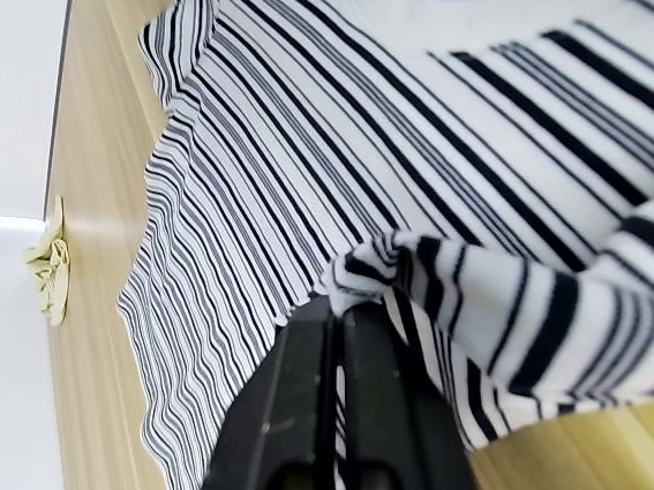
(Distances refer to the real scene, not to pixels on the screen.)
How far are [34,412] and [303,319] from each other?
2.752ft

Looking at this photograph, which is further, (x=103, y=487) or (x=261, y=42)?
(x=103, y=487)

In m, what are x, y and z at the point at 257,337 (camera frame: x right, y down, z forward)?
(-0.038, 0.050, 0.188)

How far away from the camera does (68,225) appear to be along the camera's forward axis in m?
0.60

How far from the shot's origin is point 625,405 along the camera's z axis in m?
0.08

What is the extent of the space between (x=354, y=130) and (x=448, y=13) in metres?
0.05

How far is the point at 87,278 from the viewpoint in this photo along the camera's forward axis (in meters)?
0.50

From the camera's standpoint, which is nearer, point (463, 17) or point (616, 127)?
point (616, 127)

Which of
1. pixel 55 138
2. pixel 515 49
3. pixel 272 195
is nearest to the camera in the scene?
pixel 515 49

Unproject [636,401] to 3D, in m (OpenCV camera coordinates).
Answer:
(0.070, 0.036, 0.076)

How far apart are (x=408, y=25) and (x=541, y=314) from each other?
0.11 m

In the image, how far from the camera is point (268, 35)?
191mm

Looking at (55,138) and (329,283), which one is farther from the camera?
(55,138)

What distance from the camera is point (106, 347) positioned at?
0.41 metres

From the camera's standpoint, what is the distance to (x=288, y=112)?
6.93 inches

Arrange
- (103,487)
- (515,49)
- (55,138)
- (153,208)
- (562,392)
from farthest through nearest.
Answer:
(55,138) > (103,487) > (153,208) > (515,49) > (562,392)

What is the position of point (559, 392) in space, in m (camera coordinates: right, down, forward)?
(0.054, 0.034, 0.079)

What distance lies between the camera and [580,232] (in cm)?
9.1

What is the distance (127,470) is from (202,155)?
0.34 meters

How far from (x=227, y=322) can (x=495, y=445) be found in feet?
0.52

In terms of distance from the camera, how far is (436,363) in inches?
4.00

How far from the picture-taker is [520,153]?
0.10 meters
